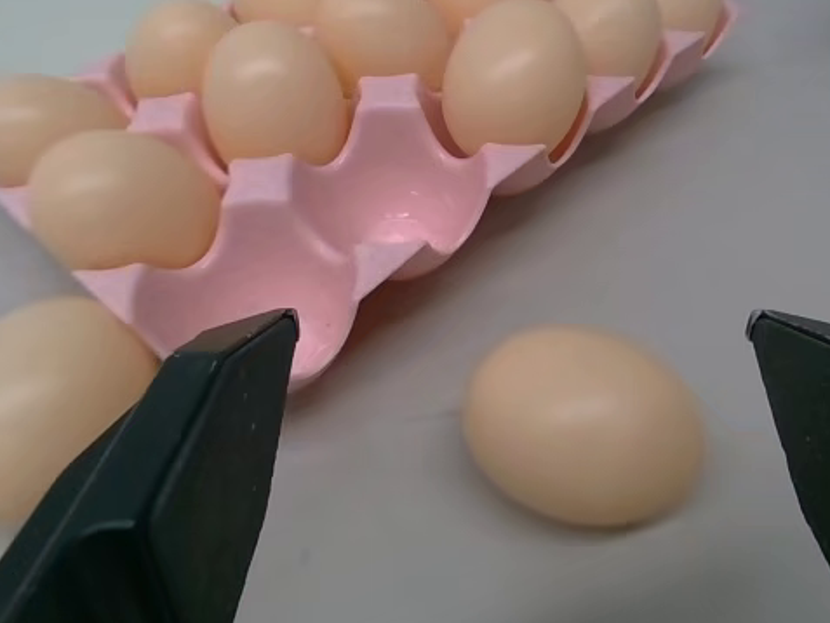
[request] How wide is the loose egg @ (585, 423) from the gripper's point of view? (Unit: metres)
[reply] Roughly 0.048 metres.
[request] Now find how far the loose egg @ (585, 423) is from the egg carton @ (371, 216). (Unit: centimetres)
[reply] approx 8.8 centimetres
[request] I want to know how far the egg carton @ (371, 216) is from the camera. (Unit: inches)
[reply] Somewhere near 7.3 inches.
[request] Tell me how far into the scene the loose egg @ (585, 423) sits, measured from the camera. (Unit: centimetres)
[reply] Looks like 12.5 centimetres.
